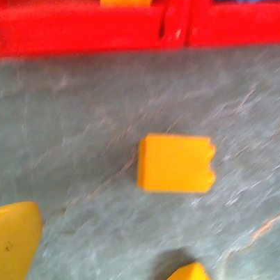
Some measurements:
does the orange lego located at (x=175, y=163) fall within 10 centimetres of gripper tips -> Yes.
